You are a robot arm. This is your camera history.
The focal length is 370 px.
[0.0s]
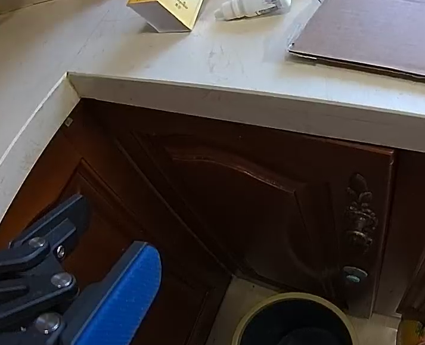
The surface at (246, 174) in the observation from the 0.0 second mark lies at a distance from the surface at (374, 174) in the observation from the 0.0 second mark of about 15 cm.
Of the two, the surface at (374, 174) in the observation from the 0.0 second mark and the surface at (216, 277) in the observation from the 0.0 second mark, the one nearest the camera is the surface at (374, 174) in the observation from the 0.0 second mark.
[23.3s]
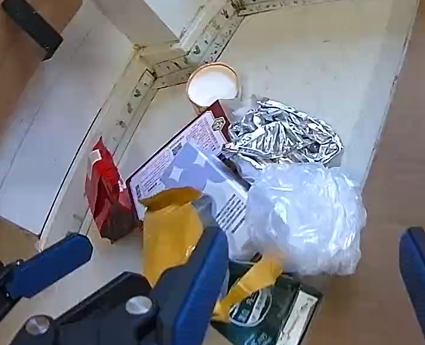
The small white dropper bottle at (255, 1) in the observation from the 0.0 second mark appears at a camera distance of 30 cm.
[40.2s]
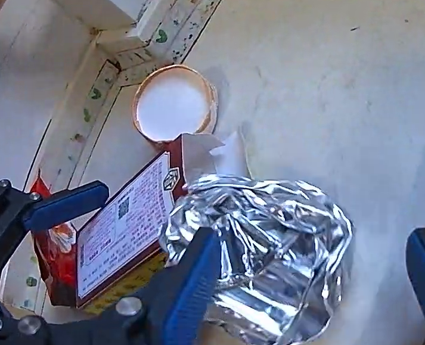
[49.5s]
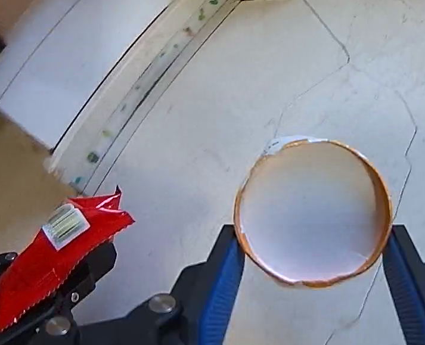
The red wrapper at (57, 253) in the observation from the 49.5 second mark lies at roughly 15 cm from the camera.
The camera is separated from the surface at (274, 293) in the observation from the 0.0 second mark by 90 cm.
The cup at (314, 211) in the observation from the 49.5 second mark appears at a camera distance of 10 cm.
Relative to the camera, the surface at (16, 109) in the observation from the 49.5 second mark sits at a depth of 27 cm.
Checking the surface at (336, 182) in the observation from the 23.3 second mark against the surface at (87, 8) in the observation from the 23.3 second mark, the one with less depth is the surface at (336, 182) in the observation from the 23.3 second mark.
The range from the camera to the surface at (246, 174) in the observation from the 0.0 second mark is 39 cm.
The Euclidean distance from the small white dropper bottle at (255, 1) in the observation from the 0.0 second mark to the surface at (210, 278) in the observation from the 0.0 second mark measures 67 cm.
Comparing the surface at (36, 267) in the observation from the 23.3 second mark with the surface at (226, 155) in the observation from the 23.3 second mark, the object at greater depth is the surface at (226, 155) in the observation from the 23.3 second mark.
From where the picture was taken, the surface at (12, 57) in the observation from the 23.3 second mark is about 31 cm away.
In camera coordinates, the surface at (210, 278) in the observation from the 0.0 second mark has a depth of 84 cm.
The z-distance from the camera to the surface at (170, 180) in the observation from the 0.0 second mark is 53 cm.
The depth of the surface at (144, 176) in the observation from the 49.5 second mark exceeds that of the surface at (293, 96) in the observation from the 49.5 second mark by 4 cm.
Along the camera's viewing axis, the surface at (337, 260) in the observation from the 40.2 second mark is 12 cm out.
